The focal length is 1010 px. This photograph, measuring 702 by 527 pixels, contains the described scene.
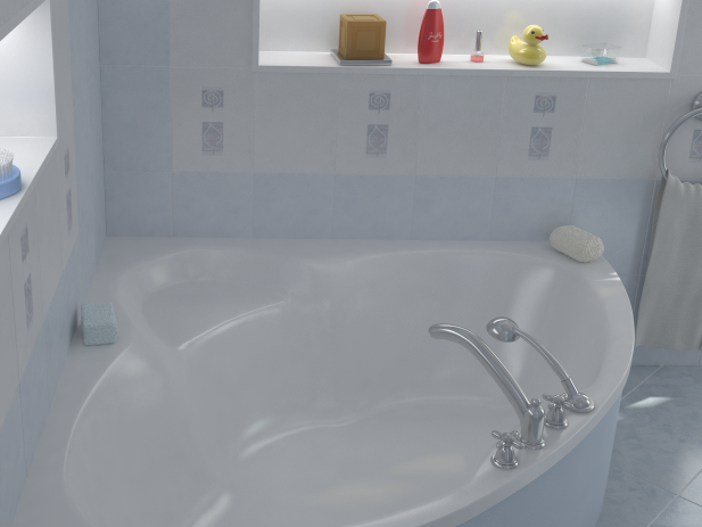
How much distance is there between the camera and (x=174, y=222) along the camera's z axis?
315 cm

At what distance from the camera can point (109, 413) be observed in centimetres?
234

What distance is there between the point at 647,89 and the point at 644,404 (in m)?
0.99

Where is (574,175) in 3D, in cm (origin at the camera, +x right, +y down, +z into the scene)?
(70, -28, 322)

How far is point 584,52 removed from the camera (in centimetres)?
317

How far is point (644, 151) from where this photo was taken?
3212mm

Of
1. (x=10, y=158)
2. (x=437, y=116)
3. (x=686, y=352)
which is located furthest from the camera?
(x=686, y=352)

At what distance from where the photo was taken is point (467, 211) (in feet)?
10.6

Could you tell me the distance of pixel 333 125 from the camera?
3.07 meters

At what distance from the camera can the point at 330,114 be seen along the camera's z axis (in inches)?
120

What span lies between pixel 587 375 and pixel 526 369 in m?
0.37

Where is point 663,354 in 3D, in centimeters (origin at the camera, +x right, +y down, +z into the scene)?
(105, 30, 352)

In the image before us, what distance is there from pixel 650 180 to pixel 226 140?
134cm

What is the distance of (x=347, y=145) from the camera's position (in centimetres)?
311

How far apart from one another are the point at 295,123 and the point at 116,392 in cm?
107

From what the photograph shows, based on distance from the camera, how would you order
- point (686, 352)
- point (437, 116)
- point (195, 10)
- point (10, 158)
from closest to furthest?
point (10, 158)
point (195, 10)
point (437, 116)
point (686, 352)

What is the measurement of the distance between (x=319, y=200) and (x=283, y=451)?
2.58 feet

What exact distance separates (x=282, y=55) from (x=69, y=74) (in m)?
0.87

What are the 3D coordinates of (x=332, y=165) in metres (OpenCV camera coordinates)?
(-0.06, -0.30, 3.13)

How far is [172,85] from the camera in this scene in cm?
297

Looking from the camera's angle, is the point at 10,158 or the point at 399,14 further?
the point at 399,14

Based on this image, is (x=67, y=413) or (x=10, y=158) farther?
(x=67, y=413)
